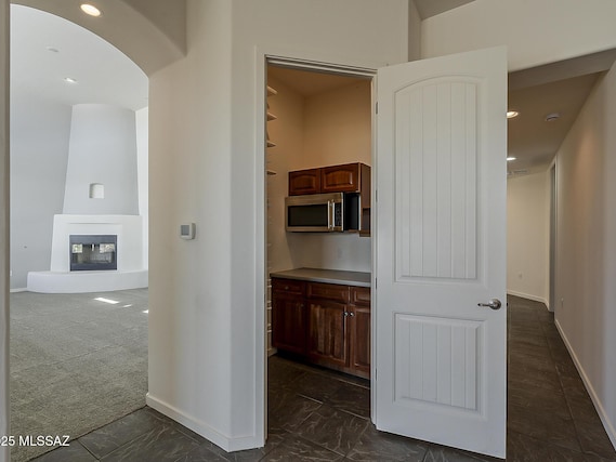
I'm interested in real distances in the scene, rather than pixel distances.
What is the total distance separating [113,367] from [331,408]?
2.17m

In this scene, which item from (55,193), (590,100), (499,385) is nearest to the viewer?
(499,385)

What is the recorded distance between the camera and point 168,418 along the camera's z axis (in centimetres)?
224

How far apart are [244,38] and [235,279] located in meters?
1.42

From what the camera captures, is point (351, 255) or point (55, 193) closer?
point (351, 255)

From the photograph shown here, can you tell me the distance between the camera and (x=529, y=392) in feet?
8.16

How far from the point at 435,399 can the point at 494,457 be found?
41 cm

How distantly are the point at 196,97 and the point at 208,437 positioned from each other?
2.14 meters

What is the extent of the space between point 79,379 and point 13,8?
4375 millimetres

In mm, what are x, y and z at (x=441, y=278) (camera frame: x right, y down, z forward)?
(787, 280, 1835)

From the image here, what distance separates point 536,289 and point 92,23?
735cm

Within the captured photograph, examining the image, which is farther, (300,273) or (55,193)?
(55,193)

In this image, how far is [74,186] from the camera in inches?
305

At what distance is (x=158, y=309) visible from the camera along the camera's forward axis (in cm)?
233

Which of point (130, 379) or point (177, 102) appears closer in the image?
point (177, 102)

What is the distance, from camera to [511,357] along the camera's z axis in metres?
3.18

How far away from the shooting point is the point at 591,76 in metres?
2.36

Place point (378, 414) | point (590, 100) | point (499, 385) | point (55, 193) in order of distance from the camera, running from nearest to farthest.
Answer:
point (499, 385), point (378, 414), point (590, 100), point (55, 193)

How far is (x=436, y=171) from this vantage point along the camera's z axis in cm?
184

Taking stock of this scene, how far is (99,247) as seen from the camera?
7.71 m

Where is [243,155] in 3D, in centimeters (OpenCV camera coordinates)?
(-38, -45, 189)

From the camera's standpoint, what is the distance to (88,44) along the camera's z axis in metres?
4.72

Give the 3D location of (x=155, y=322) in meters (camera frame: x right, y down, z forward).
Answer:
(-1.10, 0.66, 2.34)
